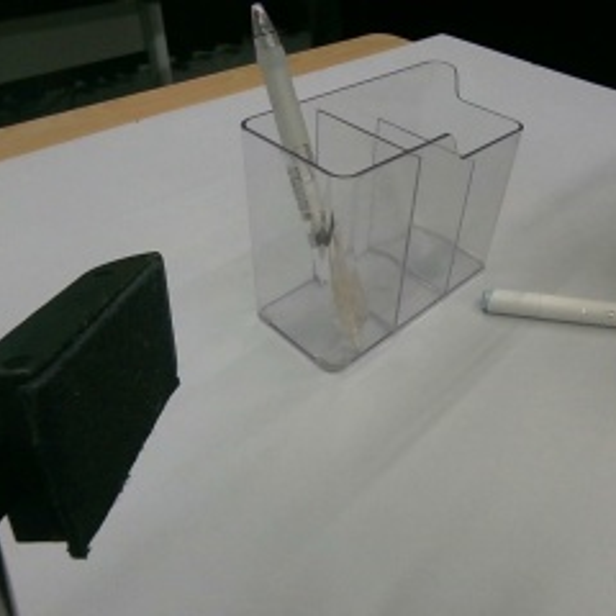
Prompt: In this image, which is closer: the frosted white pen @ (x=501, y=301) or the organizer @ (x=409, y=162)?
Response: the organizer

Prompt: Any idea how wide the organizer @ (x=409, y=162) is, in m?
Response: 0.132 m

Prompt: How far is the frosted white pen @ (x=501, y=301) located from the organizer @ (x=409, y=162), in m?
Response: 0.110 m

